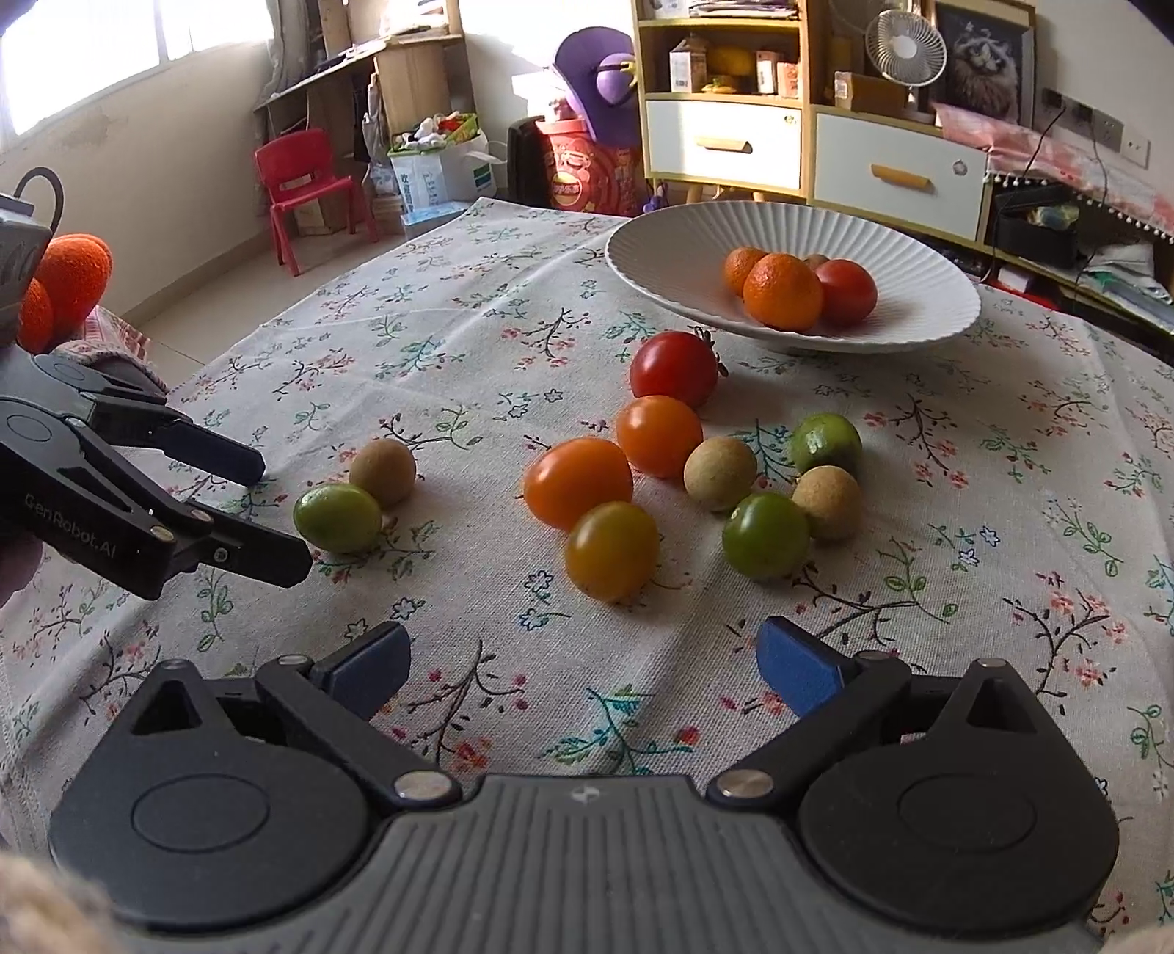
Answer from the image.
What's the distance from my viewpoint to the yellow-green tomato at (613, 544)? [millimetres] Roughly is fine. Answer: 157
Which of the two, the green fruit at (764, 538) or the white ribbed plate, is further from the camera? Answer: white ribbed plate
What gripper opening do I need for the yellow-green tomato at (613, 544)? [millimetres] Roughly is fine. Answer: 27
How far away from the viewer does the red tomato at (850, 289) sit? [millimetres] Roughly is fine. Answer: 239
